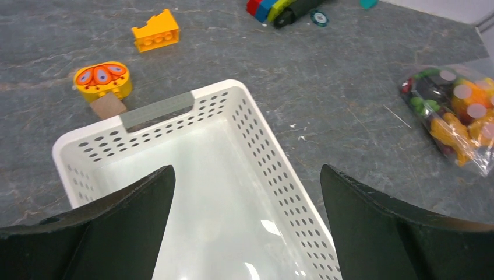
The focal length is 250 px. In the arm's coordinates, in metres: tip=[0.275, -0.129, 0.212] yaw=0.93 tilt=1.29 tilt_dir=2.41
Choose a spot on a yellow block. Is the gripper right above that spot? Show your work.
Yellow block: at (154, 31)
Going straight down, the gripper lands at: (205, 212)
Gap right in the image ≈ -0.092 m
Gap up in the image ≈ 0.245 m
Image right, in the arm's axes = (cos(yaw), sin(yaw)) = (cos(0.93), sin(0.93)) = (0.598, 0.802)
Image up, in the arm's axes = (-sin(yaw), cos(yaw)) = (-0.802, 0.598)
Move = gap right × image right + gap up × image up = -0.092 × (0.598, 0.802) + 0.245 × (-0.802, 0.598) = (-0.252, 0.073) m
New position = tip + move = (0.275, -0.129) + (-0.252, 0.073) = (0.023, -0.056) m
Distance to move = √((-0.252)² + 0.073²) = 0.262 m
Lined up (within 0.02 m)? 0.262 ≥ 0.02, so no
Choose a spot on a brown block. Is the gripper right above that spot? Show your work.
Brown block: at (109, 107)
Going straight down, the gripper lands at: (205, 212)
Gap right in the image ≈ -0.127 m
Gap up in the image ≈ 0.117 m
Image right, in the arm's axes = (cos(yaw), sin(yaw)) = (cos(0.93), sin(0.93)) = (0.598, 0.802)
Image up, in the arm's axes = (-sin(yaw), cos(yaw)) = (-0.802, 0.598)
Move = gap right × image right + gap up × image up = -0.127 × (0.598, 0.802) + 0.117 × (-0.802, 0.598) = (-0.170, -0.032) m
New position = tip + move = (0.275, -0.129) + (-0.170, -0.032) = (0.105, -0.161) m
Distance to move = √((-0.170)² + (-0.032)²) = 0.173 m
Lined up (within 0.02 m)? 0.173 ≥ 0.02, so no
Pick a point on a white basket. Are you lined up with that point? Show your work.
White basket: at (158, 111)
Going straight down, the gripper lands at: (205, 212)
Gap right in the image ≈ -0.066 m
Gap up in the image ≈ 0.093 m
Image right, in the arm's axes = (cos(yaw), sin(yaw)) = (cos(0.93), sin(0.93)) = (0.598, 0.802)
Image up, in the arm's axes = (-sin(yaw), cos(yaw)) = (-0.802, 0.598)
Move = gap right × image right + gap up × image up = -0.066 × (0.598, 0.802) + 0.093 × (-0.802, 0.598) = (-0.114, 0.003) m
New position = tip + move = (0.275, -0.129) + (-0.114, 0.003) = (0.161, -0.126) m
Distance to move = √((-0.114)² + 0.003²) = 0.114 m
Lined up (within 0.02 m)? 0.114 ≥ 0.02, so no
